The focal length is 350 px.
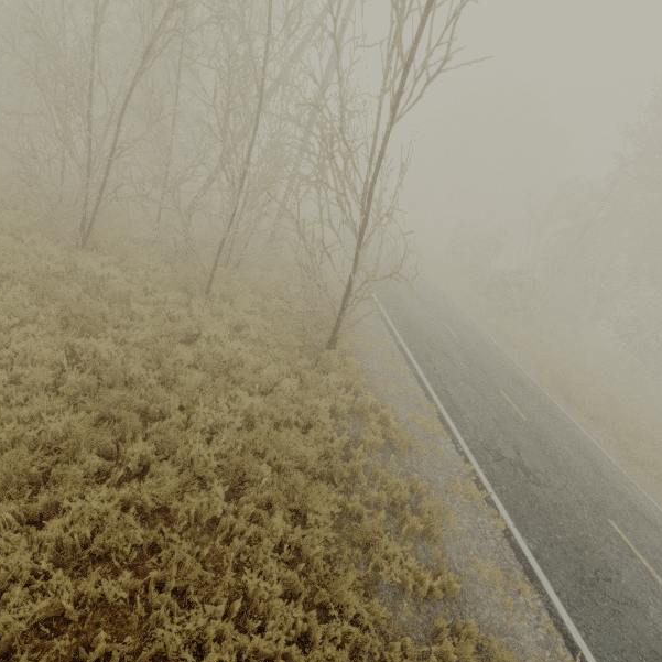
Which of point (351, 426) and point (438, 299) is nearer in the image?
point (351, 426)

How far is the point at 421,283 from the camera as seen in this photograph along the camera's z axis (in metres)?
21.9

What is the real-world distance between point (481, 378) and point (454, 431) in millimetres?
4377

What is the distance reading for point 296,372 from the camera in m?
9.34

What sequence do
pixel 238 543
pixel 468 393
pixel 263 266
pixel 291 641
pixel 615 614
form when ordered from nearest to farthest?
pixel 291 641, pixel 238 543, pixel 615 614, pixel 468 393, pixel 263 266

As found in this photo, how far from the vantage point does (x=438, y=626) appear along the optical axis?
5152 millimetres

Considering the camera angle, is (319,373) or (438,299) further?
(438,299)

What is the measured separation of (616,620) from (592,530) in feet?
7.17

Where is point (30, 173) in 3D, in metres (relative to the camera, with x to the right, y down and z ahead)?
(-7.07, -3.70, 8.46)

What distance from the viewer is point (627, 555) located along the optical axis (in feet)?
26.3

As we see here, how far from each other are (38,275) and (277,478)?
7.26 m

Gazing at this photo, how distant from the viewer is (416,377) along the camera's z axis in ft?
38.1

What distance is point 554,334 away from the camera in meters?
25.8

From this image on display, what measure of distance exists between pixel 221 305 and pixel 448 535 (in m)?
7.82

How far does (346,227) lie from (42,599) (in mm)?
26089

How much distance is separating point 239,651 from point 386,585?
2.35 meters

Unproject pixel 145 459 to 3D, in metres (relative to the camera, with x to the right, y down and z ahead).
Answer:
(-2.98, 2.08, 5.71)

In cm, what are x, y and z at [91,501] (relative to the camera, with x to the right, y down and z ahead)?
(-300, 215, 446)

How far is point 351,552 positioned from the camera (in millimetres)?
5852

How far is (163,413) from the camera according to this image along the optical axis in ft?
22.0

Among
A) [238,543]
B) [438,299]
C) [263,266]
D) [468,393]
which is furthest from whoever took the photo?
[438,299]

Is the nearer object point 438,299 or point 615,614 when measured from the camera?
point 615,614
